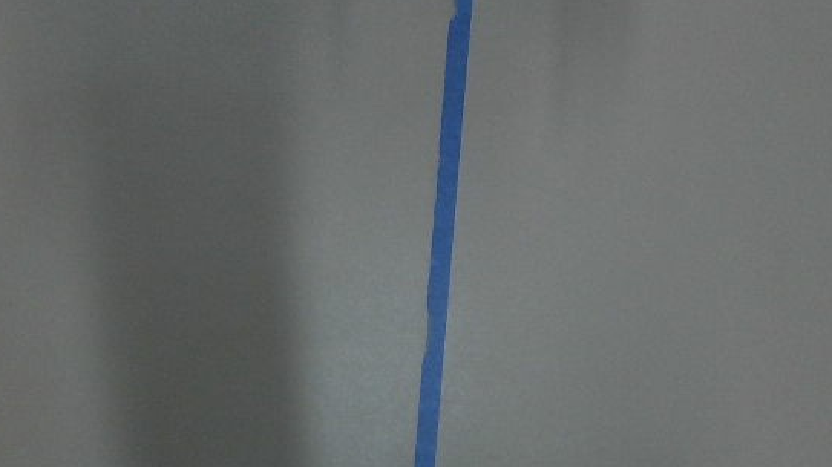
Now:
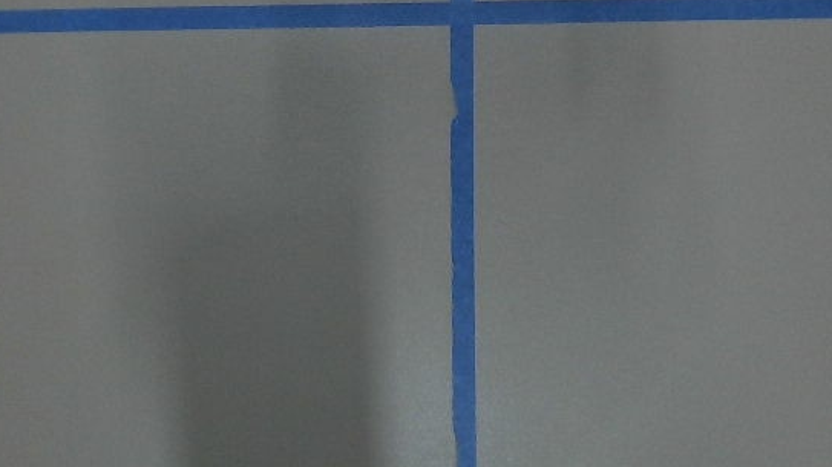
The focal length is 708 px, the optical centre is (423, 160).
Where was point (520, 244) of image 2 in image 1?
[503, 143]
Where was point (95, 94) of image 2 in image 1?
out of view
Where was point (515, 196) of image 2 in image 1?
[503, 98]
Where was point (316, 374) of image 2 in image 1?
[302, 249]
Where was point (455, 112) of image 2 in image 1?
[454, 13]
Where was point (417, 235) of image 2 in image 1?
[408, 126]
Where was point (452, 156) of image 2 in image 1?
[448, 55]
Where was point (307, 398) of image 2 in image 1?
[292, 271]
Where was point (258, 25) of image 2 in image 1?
out of view
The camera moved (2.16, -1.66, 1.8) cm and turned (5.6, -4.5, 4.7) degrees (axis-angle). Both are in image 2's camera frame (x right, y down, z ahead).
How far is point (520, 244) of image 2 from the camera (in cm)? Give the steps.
In image 1: (503, 143)
Lens distortion: small
Without the rotation = (503, 143) rotated by (-5.6, 4.5, -4.7) degrees = (561, 204)
Disparity in x = 561 - 520 = 41 px
Pixels from centre = 561 - 423 = 138 px
Depth = (focal length × move right - pixels from centre × move ahead) / disparity = (708 × 2.16 - 138 × 1.8) / 41 = (1529.28 - 248.4) / 41 = 1280.88 / 41 = 31.2 cm
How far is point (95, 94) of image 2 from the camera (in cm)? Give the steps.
In image 1: out of view, so can't triangulate
Estimated depth ≈ 31.2 cm
